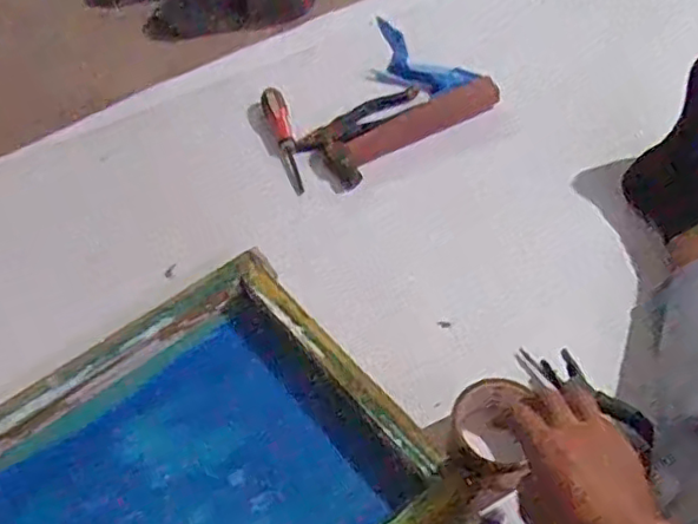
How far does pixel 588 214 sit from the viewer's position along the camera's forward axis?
2.689 ft

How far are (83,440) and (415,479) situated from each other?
321 millimetres

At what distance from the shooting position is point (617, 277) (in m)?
0.757

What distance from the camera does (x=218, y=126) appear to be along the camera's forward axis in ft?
3.228

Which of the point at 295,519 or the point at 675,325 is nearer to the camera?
the point at 295,519

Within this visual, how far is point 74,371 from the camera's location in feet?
2.267

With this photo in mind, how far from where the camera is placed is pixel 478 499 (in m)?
0.606

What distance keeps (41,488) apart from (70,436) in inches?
2.05

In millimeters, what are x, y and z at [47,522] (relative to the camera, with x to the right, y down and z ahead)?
(-272, 235, 619)

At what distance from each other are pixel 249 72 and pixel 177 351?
17.83 inches

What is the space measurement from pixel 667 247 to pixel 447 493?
0.368 meters

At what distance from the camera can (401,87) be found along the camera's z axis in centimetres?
95.0

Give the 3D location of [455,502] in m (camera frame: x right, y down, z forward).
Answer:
(0.094, 0.211, 0.604)

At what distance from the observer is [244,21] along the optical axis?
3.877ft

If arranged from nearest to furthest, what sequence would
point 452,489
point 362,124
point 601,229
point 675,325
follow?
point 452,489 → point 675,325 → point 601,229 → point 362,124

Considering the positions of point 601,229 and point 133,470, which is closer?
point 133,470

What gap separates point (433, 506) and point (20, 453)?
15.17 inches

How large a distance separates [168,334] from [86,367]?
0.086 metres

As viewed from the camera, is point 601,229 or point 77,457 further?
point 601,229

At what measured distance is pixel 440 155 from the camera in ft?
2.943

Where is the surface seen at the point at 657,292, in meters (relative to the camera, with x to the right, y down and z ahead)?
(0.324, 0.032, 0.721)

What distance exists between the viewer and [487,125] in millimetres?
925

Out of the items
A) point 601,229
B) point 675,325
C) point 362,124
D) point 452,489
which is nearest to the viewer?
point 452,489
